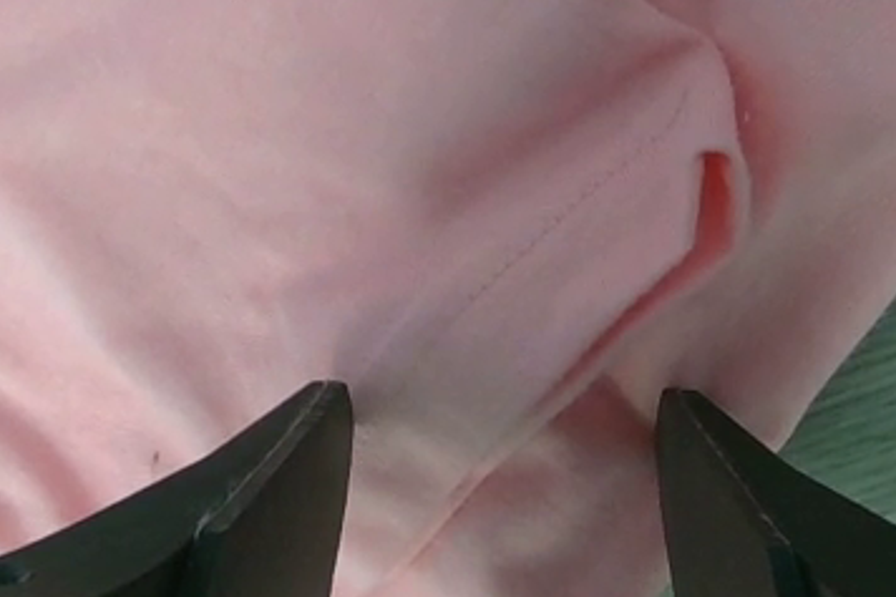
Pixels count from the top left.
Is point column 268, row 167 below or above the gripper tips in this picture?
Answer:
above
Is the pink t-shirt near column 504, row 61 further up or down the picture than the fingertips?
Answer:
up
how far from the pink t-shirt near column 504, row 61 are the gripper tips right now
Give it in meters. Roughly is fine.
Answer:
0.05m
